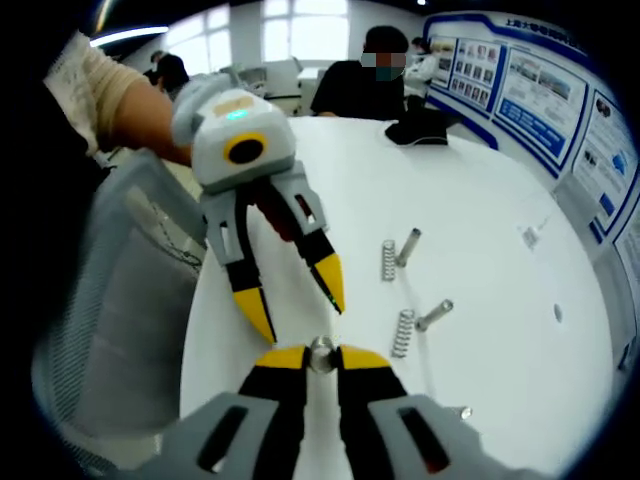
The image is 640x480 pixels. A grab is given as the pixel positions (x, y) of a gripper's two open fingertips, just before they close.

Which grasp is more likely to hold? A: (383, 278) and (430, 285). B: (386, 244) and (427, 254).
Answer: B

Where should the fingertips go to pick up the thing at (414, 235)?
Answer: [[398, 237], [411, 264]]

